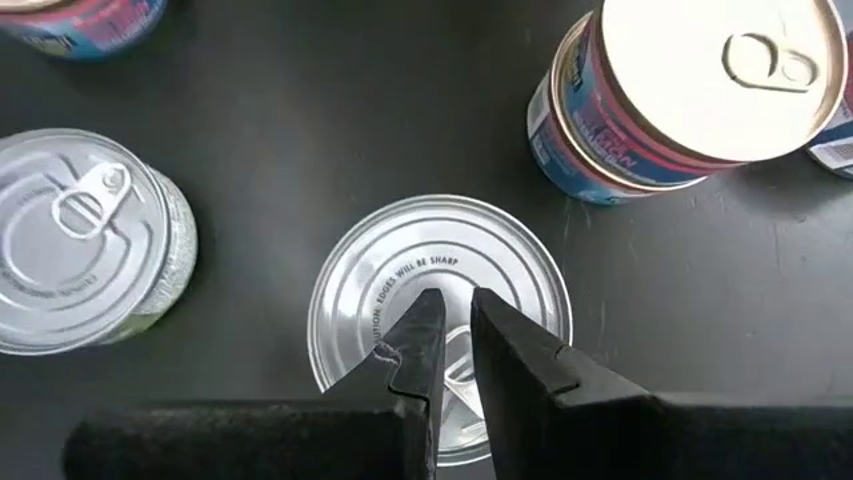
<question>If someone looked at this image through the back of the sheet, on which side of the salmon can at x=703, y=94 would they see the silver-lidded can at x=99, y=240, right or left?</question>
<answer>right</answer>
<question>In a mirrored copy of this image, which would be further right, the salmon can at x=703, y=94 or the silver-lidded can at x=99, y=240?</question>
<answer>the silver-lidded can</answer>
